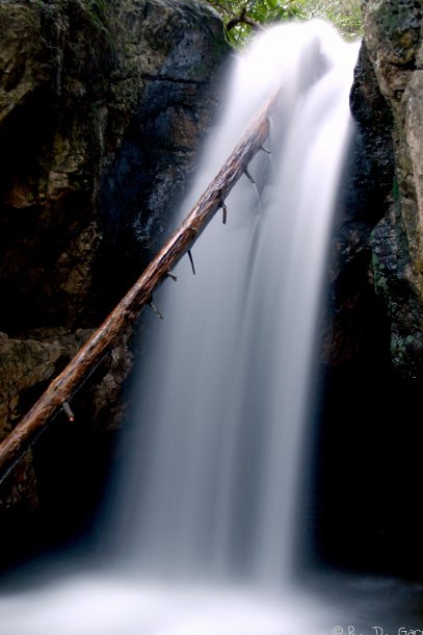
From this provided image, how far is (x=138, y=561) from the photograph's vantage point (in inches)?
210

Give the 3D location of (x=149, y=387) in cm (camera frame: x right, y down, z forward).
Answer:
(-61, 69, 591)

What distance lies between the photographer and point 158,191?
19.5ft

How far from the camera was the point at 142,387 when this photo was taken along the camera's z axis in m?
5.90

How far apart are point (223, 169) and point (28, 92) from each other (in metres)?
1.61

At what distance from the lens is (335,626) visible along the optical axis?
14.1ft

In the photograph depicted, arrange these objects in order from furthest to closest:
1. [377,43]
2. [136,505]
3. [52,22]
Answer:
[136,505]
[52,22]
[377,43]

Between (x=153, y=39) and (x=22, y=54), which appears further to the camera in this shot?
(x=153, y=39)

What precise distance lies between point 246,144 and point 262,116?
18.6 inches

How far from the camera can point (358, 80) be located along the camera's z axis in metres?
5.21

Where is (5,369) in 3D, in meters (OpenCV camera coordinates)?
(-1.67, 0.42, 4.90)

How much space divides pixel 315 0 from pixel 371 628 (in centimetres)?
1052

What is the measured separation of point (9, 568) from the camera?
518 centimetres

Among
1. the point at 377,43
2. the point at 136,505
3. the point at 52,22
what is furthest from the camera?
the point at 136,505

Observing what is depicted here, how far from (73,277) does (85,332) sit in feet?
1.71

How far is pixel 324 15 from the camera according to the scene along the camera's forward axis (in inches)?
423

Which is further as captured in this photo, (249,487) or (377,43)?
(249,487)

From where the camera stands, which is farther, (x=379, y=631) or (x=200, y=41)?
(x=200, y=41)

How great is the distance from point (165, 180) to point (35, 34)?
181cm

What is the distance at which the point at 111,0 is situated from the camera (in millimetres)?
5572

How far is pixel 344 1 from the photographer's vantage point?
10.6m

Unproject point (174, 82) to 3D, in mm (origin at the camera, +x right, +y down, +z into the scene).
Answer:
(-373, -2336, 6025)

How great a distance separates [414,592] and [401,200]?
126 inches
